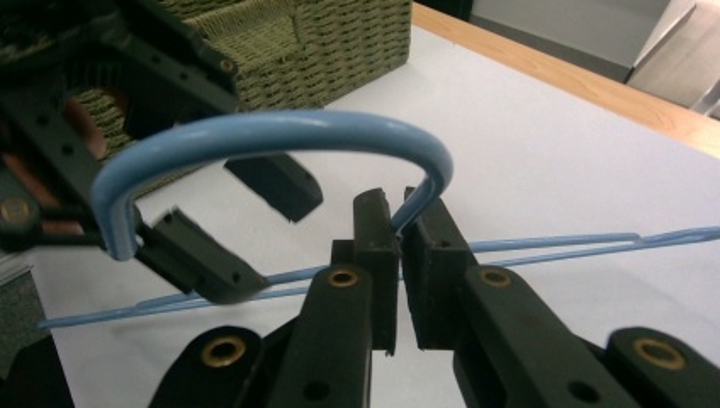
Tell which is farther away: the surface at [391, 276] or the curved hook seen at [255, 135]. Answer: the surface at [391, 276]
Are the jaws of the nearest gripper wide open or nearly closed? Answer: Nearly closed
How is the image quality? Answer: The image is somewhat soft and grainy, but the main objects are clear.
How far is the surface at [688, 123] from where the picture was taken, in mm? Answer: 399 mm
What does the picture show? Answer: Black robot grippers handle a blue hanger with a curved hook above a white surface, with a woven basket behind.
